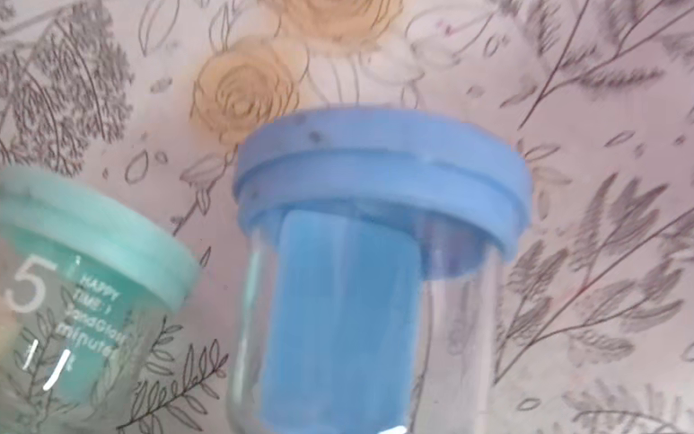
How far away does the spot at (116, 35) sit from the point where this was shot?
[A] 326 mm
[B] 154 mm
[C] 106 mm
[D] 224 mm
[B]
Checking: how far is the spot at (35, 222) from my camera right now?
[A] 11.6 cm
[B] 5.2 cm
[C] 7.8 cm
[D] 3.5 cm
[A]
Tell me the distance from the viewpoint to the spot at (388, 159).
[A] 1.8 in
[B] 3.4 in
[B]
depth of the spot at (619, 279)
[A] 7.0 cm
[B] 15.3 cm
[B]
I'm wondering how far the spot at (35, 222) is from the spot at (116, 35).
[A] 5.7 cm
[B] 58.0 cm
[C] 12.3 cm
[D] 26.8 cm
[A]
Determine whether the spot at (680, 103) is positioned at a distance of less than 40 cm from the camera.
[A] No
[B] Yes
[B]
